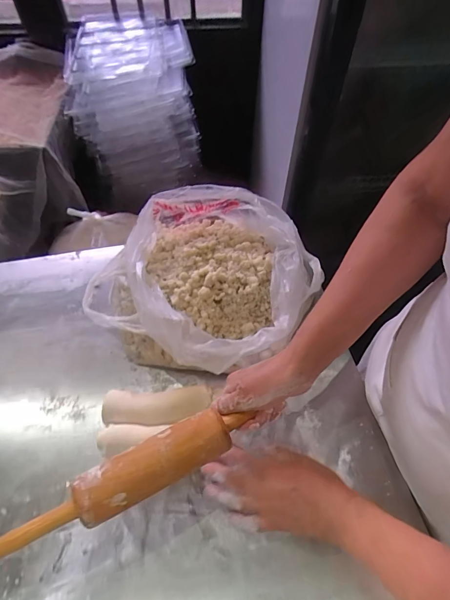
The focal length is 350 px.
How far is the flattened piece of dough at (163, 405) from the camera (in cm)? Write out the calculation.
Opposite edges: (101, 410), (211, 402)
Physical size: about 16.0 cm
Size in the image = sqrt((211 - 101)^2 + (410 - 402)^2) = 110 px
Distance from the camera = focal length * physical size / size in the image = 350 * 16.0 / 110 = 50.9 cm
